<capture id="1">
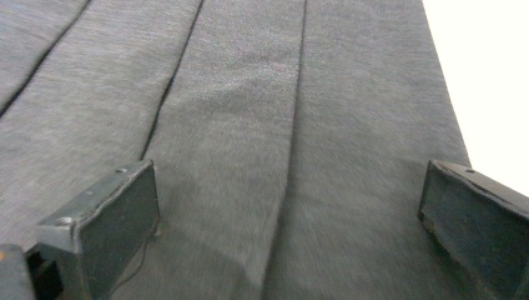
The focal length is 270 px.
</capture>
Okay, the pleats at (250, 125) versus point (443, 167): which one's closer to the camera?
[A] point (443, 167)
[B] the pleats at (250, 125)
[A]
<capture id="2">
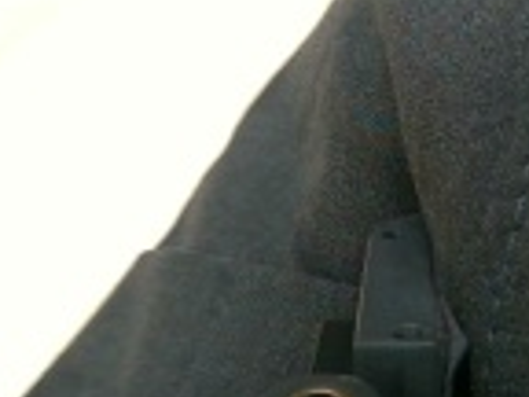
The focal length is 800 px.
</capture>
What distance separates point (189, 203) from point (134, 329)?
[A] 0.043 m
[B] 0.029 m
[A]
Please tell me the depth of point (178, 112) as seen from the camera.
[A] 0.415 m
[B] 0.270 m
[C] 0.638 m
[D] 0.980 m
[B]
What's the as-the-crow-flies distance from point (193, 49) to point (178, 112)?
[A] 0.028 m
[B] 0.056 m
[A]
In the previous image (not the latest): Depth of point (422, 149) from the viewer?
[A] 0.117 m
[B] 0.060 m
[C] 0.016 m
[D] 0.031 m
[A]
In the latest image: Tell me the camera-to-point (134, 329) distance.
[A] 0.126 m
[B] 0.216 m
[B]
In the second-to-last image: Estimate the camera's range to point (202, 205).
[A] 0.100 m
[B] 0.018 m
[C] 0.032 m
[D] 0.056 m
[A]
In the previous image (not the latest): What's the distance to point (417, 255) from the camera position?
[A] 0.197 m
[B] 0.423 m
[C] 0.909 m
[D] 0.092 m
[D]
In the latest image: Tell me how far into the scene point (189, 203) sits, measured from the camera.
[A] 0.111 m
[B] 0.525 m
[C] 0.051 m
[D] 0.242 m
[D]
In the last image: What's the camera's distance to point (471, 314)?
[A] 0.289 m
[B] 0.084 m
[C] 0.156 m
[B]
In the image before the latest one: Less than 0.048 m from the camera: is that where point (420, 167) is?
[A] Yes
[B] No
[B]
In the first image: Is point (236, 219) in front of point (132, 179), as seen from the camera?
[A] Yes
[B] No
[B]
